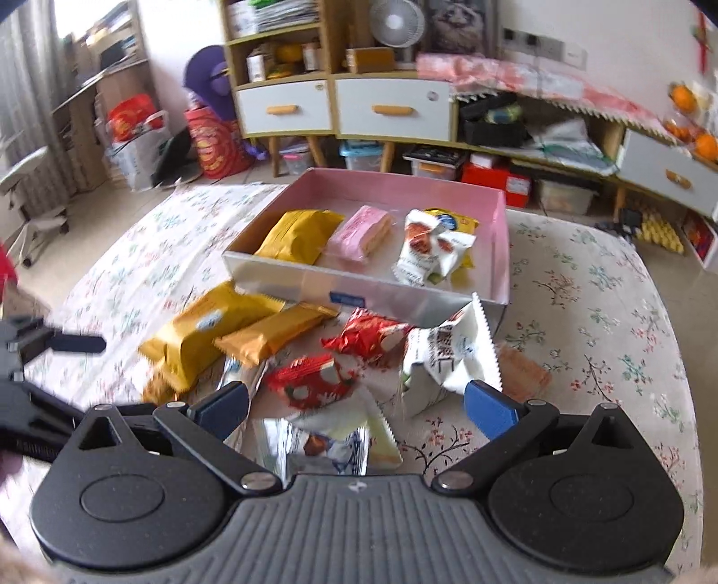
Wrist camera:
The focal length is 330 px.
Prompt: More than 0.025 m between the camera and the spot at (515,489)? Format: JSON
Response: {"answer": true}

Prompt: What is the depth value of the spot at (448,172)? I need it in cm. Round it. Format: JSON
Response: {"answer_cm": 104}

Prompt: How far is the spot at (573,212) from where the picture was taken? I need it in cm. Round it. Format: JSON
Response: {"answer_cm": 96}

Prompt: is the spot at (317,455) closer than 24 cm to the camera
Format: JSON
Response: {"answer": true}

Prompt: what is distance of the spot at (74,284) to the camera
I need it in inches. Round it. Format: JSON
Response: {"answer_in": 38}

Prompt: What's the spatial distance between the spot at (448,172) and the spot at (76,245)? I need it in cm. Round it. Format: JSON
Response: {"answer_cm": 167}

